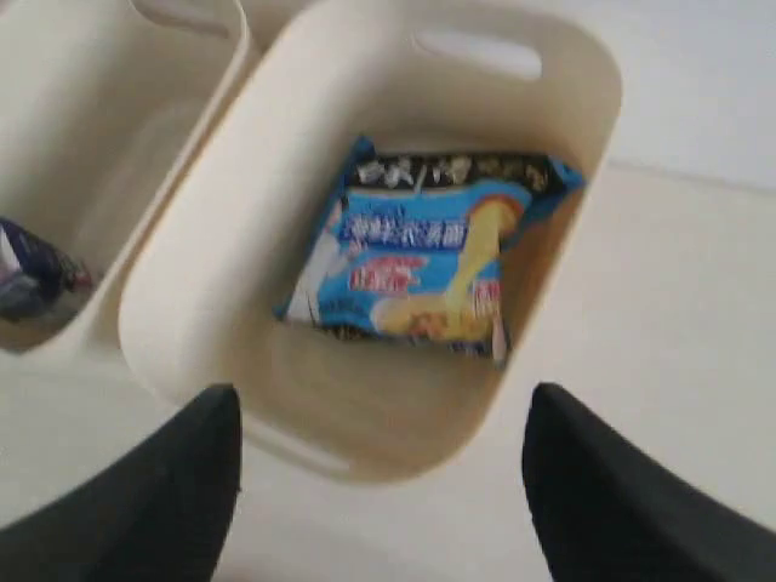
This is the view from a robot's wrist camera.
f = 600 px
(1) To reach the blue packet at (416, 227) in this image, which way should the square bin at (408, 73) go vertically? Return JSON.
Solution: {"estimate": "down"}
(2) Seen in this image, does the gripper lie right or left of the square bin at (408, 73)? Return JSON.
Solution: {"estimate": "left"}
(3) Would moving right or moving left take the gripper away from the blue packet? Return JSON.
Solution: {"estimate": "left"}
